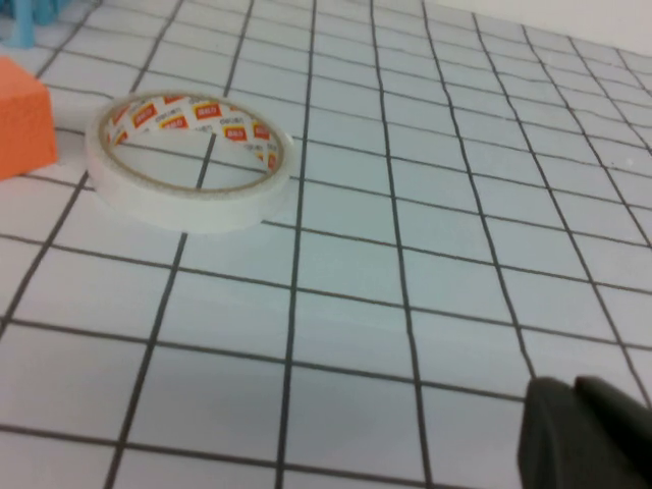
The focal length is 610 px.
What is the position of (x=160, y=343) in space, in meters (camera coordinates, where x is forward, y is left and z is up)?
(0.220, 0.056, -0.033)

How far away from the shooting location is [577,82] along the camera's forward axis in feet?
1.70

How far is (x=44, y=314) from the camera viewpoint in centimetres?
21.9

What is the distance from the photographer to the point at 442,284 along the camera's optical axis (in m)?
0.28

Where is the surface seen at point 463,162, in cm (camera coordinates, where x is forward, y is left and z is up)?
(37.3, -8.8, 5.4)

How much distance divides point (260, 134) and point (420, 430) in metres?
0.17

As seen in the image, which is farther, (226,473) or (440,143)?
(440,143)

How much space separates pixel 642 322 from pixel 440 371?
119 millimetres

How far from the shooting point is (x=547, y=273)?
12.09 inches

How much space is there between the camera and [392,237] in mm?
300

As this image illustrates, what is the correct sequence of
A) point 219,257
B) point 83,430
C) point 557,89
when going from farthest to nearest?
point 557,89 > point 219,257 > point 83,430

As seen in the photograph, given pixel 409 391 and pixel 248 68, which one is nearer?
pixel 409 391

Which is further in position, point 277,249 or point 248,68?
point 248,68

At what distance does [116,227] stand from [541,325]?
0.19 metres

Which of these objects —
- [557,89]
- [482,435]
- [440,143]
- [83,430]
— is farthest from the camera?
[557,89]

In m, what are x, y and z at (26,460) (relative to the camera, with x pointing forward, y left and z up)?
(0.179, 0.084, -0.061)

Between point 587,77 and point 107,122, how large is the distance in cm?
41.9

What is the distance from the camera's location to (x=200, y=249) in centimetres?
26.2

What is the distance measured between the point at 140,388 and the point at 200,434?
0.03 metres

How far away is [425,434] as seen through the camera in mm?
218

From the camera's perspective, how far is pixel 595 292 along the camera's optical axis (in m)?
0.30

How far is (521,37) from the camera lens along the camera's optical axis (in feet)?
1.89

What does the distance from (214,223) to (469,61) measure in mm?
318
